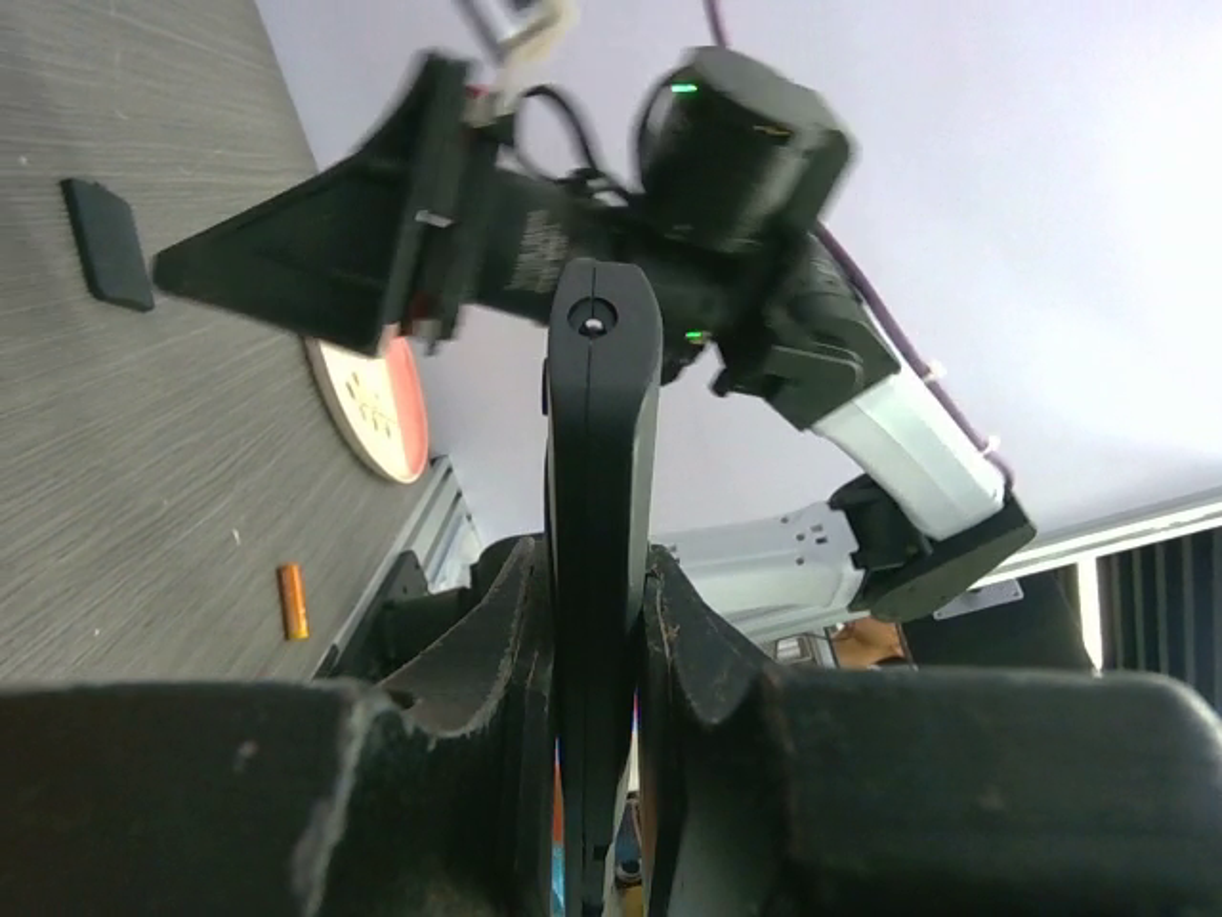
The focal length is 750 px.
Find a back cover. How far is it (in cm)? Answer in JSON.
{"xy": [105, 241], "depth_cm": 34.9}
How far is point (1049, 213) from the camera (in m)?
0.746
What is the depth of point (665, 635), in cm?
9.3
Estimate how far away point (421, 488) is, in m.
0.715
